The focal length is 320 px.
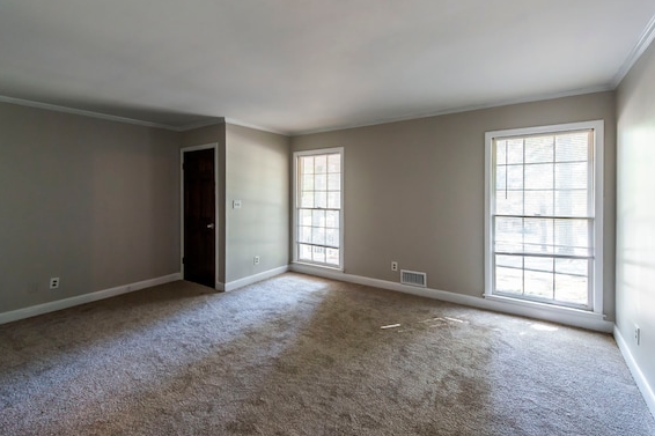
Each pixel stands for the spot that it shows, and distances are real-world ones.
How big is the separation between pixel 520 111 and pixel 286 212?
3.79 m

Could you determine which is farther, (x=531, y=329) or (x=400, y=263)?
(x=400, y=263)

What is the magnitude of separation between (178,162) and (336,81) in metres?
3.35

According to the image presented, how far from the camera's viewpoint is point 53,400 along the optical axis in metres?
2.22

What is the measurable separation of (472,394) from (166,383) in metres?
2.24

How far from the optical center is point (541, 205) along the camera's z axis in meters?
3.54

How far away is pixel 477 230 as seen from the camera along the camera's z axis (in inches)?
154

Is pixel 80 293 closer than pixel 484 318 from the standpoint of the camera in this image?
No

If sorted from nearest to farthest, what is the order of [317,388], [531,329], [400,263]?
[317,388], [531,329], [400,263]

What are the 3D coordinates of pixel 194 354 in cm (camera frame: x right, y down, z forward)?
(-117, 121, 284)

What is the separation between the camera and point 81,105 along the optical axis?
394 cm

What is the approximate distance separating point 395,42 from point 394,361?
8.23 ft

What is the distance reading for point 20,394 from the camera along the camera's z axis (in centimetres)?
228

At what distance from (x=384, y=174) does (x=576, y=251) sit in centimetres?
250

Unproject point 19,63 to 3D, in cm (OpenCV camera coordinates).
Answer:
(-251, -126, 270)

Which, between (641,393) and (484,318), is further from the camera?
(484,318)

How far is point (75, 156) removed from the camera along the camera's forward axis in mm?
4159

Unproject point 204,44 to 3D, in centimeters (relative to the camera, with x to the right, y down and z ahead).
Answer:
(-89, -126, 237)

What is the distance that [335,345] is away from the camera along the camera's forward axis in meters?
2.98

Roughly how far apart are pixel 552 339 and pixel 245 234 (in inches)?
160

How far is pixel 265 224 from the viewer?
5290 mm

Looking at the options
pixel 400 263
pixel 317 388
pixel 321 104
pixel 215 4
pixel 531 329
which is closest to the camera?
pixel 215 4

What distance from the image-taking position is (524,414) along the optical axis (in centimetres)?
199
